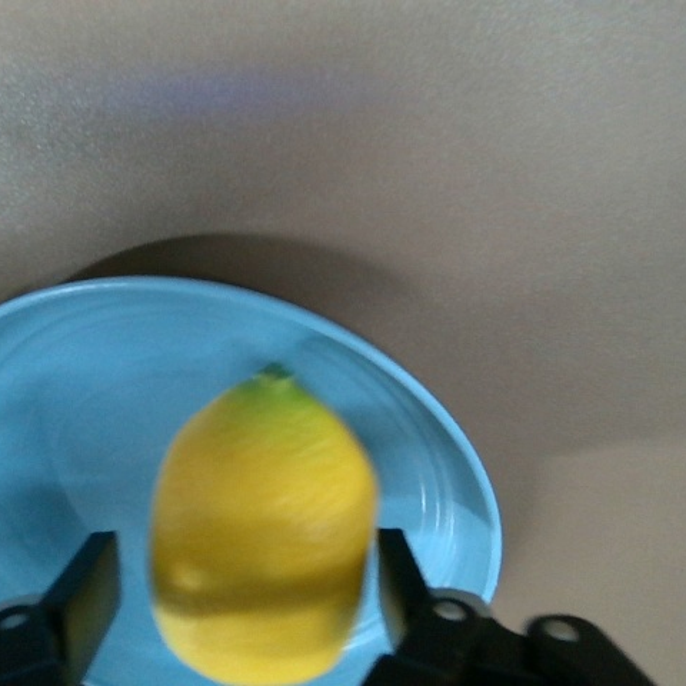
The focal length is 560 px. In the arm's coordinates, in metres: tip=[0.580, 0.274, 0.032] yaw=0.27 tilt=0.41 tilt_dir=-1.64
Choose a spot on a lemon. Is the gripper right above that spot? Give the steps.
Lemon: at (265, 526)
Spot straight below the gripper: (248, 546)
Gap right in the image ~ 0.007 m
Gap up in the image ~ 0.027 m
Image right, in the arm's axes = (cos(yaw), sin(yaw)) = (cos(0.27), sin(0.27)) = (0.964, 0.267)
Image up, in the arm's axes = (-sin(yaw), cos(yaw)) = (-0.267, 0.964)
Move = gap right * image right + gap up * image up = 0.007 * (0.964, 0.267) + 0.027 * (-0.267, 0.964) = (0.000, 0.028) m
Target = tip + move = (0.580, 0.274) + (0.000, 0.028) = (0.580, 0.302) m
Length of the move = sqrt(0.000**2 + 0.028**2) = 0.028 m
Lined up (within 0.02 m)? 0.028 >= 0.02, so no
